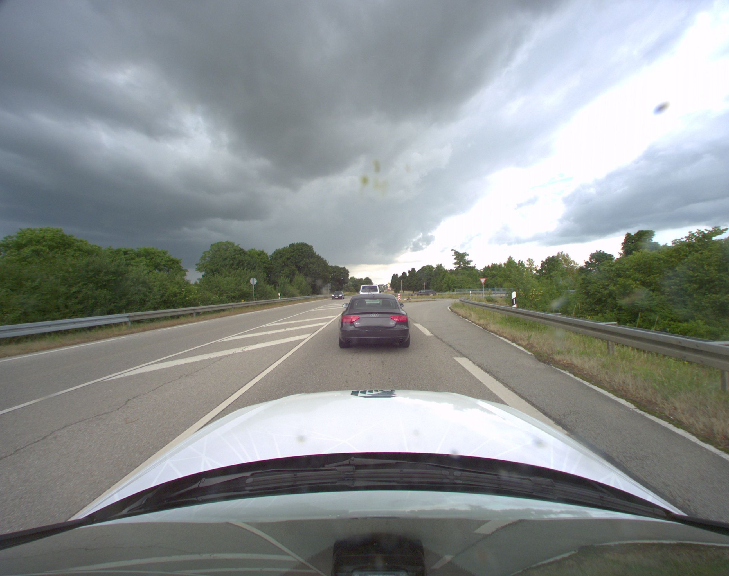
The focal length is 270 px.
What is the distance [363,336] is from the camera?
620cm

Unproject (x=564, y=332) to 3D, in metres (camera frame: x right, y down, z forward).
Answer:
(5.23, 1.21, 7.34)

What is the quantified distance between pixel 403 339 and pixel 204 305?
56.2 ft

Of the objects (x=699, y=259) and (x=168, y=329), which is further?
(x=699, y=259)

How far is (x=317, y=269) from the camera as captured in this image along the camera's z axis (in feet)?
183

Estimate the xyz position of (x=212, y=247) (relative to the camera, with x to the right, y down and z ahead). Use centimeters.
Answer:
(-3456, -834, 5996)

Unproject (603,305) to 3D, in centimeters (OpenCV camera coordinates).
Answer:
(1608, 129, 1878)

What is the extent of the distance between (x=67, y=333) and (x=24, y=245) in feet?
94.8

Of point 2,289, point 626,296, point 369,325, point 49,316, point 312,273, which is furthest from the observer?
point 312,273

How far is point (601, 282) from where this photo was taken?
16785 millimetres

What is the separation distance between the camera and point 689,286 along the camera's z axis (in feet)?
40.0

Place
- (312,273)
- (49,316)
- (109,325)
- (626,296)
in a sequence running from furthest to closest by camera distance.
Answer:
(312,273) > (626,296) > (109,325) > (49,316)

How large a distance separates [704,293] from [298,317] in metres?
19.5

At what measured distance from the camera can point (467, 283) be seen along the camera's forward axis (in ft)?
187

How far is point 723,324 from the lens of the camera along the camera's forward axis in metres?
10.5

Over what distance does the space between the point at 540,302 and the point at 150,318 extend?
85.5ft

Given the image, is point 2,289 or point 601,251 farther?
point 601,251

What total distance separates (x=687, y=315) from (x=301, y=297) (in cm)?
3389

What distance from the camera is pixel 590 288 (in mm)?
17109

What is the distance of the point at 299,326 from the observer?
11416mm

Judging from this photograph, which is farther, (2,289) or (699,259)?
(699,259)

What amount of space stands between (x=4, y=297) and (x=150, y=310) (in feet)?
16.7

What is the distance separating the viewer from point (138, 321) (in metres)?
13.1
